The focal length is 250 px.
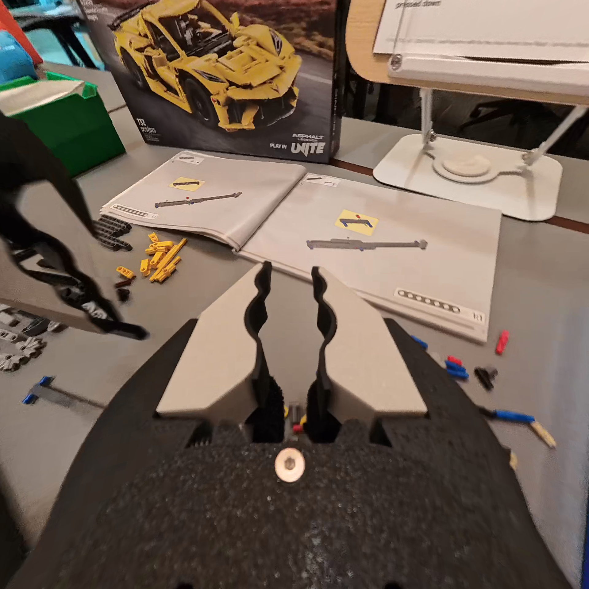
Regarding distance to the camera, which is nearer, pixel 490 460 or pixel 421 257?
pixel 490 460

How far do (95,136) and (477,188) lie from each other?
0.62 metres

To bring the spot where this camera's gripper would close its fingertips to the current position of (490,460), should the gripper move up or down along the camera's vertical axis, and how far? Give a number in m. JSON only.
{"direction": "down", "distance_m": 0.051}

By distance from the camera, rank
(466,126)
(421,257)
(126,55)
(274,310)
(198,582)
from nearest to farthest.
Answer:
(198,582) → (274,310) → (421,257) → (126,55) → (466,126)

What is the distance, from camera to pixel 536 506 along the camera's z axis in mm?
152

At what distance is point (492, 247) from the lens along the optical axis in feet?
0.89

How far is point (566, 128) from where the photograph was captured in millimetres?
253

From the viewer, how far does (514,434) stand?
17.4 cm

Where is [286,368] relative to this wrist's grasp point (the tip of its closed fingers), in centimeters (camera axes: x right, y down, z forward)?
(-0.6, 7.9, 6.2)

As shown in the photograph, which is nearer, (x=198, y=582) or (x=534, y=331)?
(x=198, y=582)

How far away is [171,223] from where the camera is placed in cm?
33.1

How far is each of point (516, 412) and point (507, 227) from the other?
0.718ft

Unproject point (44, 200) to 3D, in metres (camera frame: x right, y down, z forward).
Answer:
(-0.153, -0.057, 0.151)

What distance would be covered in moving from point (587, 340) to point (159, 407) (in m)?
0.32

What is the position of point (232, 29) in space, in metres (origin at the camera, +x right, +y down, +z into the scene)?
(-0.079, -0.336, 0.314)

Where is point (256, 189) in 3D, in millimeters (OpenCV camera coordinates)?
(-55, -154, 360)

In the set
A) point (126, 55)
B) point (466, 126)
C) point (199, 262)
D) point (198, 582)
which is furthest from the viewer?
point (466, 126)

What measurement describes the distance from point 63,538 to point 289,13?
440 mm

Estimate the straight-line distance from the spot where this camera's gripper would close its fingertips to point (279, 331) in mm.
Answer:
99

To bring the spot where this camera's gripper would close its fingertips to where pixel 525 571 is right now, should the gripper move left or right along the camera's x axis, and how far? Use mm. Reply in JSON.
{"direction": "right", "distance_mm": 36}

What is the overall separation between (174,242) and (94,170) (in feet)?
0.97

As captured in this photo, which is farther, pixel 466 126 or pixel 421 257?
pixel 466 126

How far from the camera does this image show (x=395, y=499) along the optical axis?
0.147 feet

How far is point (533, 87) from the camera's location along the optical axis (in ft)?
0.68

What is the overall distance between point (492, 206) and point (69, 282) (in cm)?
52.0

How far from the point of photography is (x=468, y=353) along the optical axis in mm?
209

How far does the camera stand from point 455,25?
226 mm
